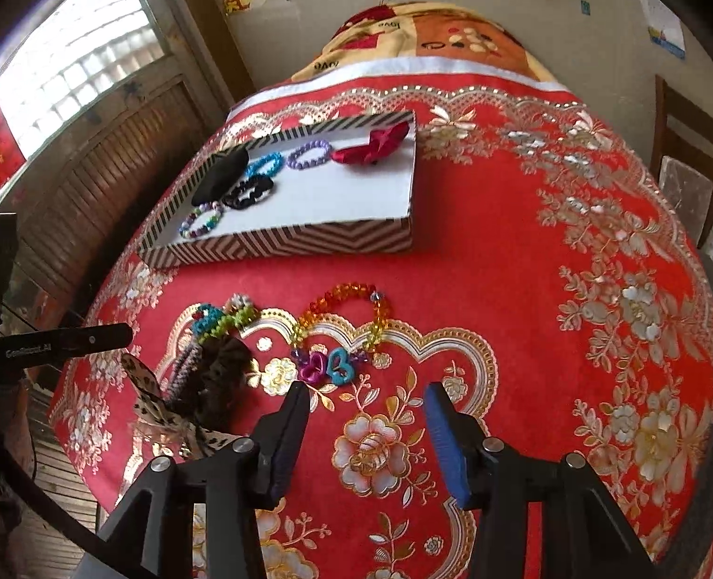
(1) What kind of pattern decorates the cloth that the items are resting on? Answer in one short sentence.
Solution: The cloth is decorated with a floral pattern.
(2) Which is closer to the camera if you compare the spot at x=367, y=189 and the spot at x=124, y=268?
Solution: The spot at x=367, y=189.
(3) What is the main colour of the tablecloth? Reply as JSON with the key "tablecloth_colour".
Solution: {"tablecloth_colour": "red"}
(4) How much distance separates the camera from the brown scrunchie at x=222, y=368?
Solution: 174 mm.
(5) Say the depth of the spot at x=405, y=282.
Solution: 206 mm.
(6) What's the depth to the striped tray at x=288, y=242?
Solution: 230 mm.
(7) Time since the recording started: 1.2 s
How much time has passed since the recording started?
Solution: 1.2 seconds
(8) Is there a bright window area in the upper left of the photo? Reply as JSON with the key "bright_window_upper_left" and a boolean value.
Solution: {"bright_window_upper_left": true}
